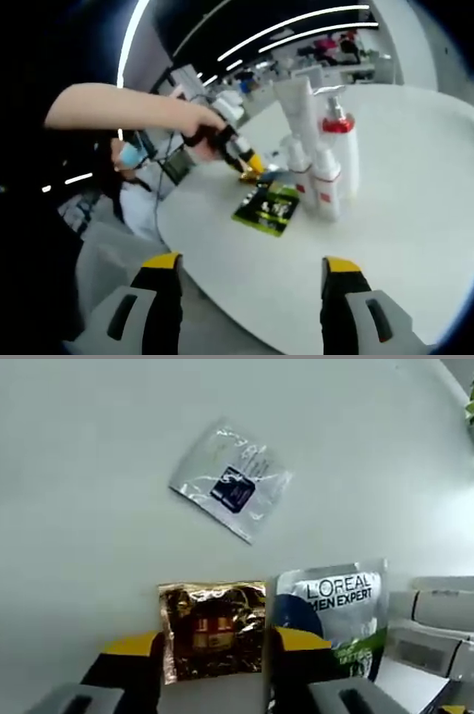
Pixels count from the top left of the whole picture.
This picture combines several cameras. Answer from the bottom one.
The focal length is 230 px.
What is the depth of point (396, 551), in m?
0.155
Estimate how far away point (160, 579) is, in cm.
12.9
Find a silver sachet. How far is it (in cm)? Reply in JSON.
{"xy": [230, 482], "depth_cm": 14.0}
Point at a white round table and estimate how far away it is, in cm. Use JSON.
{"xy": [59, 430], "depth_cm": 13.2}
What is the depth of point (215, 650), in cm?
12.6
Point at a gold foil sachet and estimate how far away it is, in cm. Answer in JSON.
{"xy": [214, 631], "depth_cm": 12.7}
